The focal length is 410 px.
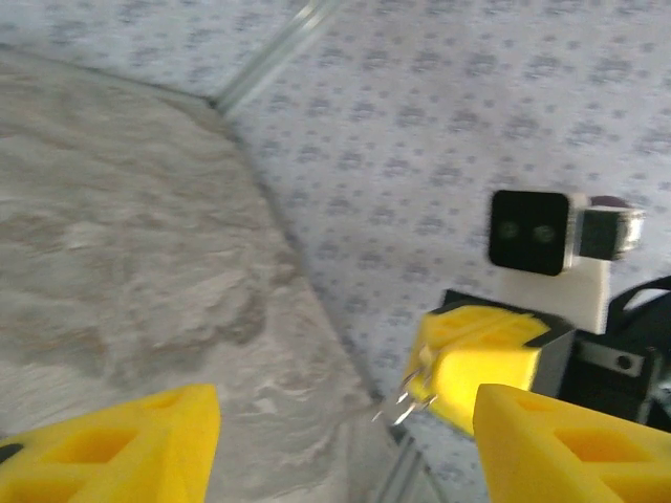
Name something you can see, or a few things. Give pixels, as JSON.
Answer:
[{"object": "key", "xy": [404, 403]}]

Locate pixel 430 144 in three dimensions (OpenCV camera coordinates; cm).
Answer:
(14.8, -17.9, 68.0)

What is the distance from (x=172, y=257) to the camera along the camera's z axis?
524mm

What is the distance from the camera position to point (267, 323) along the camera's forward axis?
606mm

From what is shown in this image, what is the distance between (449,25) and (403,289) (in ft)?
1.44

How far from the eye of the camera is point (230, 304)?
0.57m

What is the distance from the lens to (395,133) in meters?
0.70

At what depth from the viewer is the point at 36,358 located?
351mm

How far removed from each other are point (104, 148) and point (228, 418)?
14.68 inches

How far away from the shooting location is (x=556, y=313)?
20.5 centimetres

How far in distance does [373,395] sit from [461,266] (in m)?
0.30

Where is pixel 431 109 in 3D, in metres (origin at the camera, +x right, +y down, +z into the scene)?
(0.148, -0.233, 0.671)

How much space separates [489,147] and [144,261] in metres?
0.52

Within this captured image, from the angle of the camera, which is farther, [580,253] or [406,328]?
[406,328]

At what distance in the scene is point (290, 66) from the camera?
0.77m

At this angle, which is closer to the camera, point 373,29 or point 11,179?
point 11,179

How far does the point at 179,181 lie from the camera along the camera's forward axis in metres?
0.60

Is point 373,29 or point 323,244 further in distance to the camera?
point 323,244
